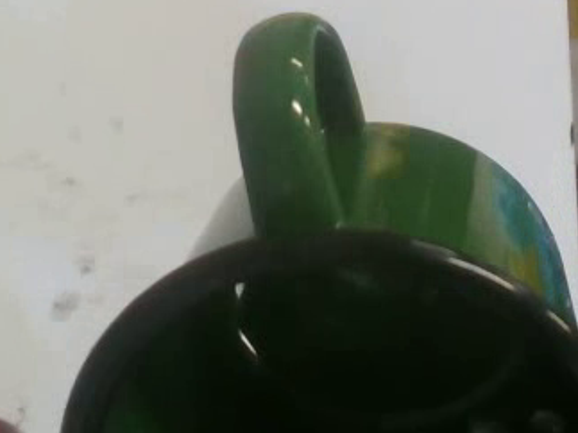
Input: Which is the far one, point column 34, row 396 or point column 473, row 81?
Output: Point column 473, row 81
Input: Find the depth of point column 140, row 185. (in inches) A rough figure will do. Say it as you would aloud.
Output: Twenty inches
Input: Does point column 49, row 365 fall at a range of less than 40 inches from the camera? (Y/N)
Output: Y
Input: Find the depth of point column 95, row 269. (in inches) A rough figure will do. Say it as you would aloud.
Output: Nineteen inches
